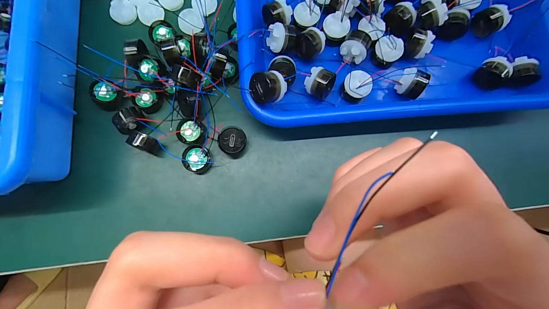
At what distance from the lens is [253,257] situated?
79mm

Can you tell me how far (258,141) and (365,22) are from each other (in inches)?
5.10

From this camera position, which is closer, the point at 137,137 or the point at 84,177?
the point at 137,137

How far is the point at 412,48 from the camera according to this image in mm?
207

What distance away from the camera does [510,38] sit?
0.214 meters

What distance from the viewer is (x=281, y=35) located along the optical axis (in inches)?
7.80

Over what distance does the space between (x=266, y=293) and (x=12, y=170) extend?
161 mm

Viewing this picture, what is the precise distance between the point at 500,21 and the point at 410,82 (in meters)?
0.095

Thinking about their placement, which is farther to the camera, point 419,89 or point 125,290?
point 419,89

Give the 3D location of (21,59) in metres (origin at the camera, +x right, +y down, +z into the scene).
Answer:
(-0.148, -0.056, 0.153)

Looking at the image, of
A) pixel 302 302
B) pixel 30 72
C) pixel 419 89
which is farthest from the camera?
pixel 419 89

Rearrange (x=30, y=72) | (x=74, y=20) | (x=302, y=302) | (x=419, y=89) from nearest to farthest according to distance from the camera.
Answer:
(x=302, y=302) → (x=30, y=72) → (x=419, y=89) → (x=74, y=20)

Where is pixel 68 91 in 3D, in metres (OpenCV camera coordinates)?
(-0.160, -0.049, 0.202)

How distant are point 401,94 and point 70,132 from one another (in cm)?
26.0

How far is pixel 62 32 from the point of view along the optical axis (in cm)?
19.6

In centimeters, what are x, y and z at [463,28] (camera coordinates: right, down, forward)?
(15.3, -10.2, 21.1)

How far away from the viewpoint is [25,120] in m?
0.147

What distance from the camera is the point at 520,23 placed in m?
0.212

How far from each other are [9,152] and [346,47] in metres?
0.226

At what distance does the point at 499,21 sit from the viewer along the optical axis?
209 millimetres

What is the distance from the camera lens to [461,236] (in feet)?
0.198

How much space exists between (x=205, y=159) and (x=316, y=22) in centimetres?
14.3
